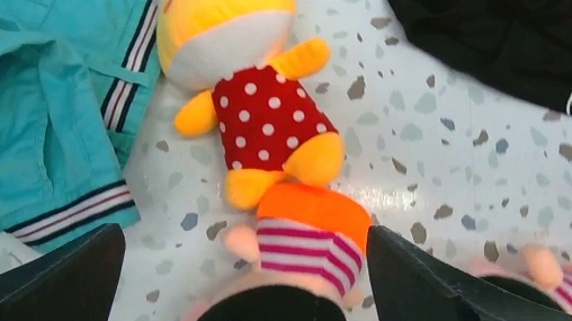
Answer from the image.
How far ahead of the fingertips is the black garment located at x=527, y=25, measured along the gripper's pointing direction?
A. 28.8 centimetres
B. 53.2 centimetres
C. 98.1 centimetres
A
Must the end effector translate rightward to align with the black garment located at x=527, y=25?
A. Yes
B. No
A
